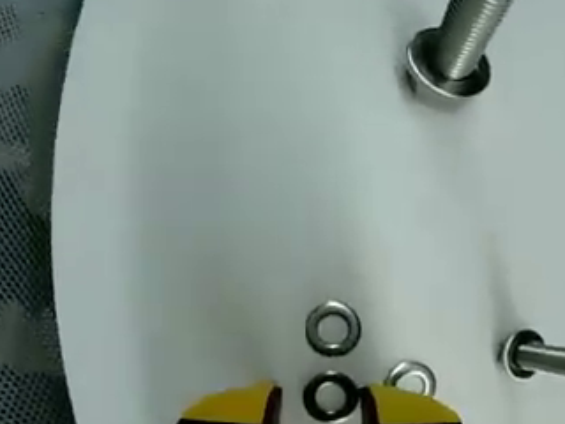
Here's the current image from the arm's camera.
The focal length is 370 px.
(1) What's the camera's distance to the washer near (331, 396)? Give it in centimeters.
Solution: It's 12.1cm away.
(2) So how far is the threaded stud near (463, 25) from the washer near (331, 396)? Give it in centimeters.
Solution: Approximately 13.9cm.
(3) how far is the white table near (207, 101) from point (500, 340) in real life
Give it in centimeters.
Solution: I'd say 15.6cm.
